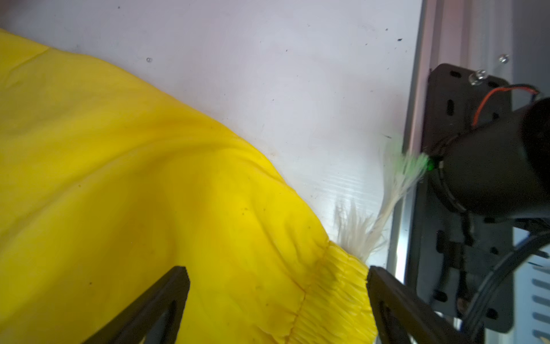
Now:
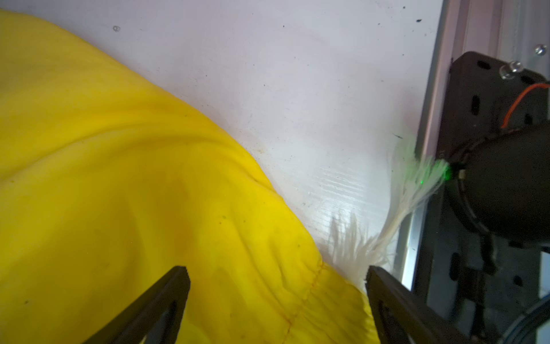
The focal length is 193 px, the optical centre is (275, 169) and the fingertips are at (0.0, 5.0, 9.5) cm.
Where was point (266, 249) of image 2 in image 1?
[283, 231]
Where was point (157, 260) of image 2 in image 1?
[195, 246]
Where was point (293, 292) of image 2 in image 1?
[307, 265]
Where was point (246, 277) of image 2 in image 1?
[266, 255]
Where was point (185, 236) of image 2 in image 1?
[216, 225]
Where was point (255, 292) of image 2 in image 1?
[275, 267]
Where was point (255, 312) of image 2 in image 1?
[276, 283]
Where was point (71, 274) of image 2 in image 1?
[125, 261]
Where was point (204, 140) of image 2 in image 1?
[227, 146]
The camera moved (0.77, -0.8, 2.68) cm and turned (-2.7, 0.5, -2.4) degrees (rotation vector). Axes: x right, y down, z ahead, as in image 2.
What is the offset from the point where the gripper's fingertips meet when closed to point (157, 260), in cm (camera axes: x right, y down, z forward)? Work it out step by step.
Match in image 1: (195, 246)
Lens distortion: small
With the camera's turn undone = (195, 246) rotated by (2.7, -0.5, 2.4) degrees = (191, 233)
Parallax in x = 191 − 157 = 34 px
Pixels from centre = 191 − 275 = -84 px
Depth = (focal length × move right − pixels from centre × move ahead) / parallax = (193 × 0.77 − (-84) × 2.68) / 34 = (148.61 − (-225.12)) / 34 = 373.73 / 34 = 11.0 cm
Right of the camera ≈ -6.7 cm
Down from the camera ≈ 4.9 cm
From the fingertips = (right, down, depth) − fingertips = (-6.7, 4.9, 11.0) − (0.0, 5.0, 9.5) = (-6.7, -0.1, 1.5) cm
Between the fingers? no
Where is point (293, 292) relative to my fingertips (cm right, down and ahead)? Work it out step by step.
Match in image 1: (307, 265)
Lens distortion: small
With the camera's turn undone = (307, 265) rotated by (2.7, -0.5, 2.4) degrees = (301, 255)
Parallax in y = 255 − 292 = -37 px
Pixels from centre = 255 − 169 = 86 px
Depth = (focal length × move down − pixels from centre × move ahead) / parallax = (193 × (-0.8) − 86 × 2.68) / (-37) = (-154.4 − 230.48) / (-37) = -384.88 / (-37) = 10.4 cm
Right of the camera ≈ 1.0 cm
Down from the camera ≈ 6.3 cm
From the fingertips = (right, down, depth) − fingertips = (1.0, 6.3, 10.4) − (0.0, 5.0, 9.5) = (1.0, 1.3, 0.9) cm
Between the fingers? maybe
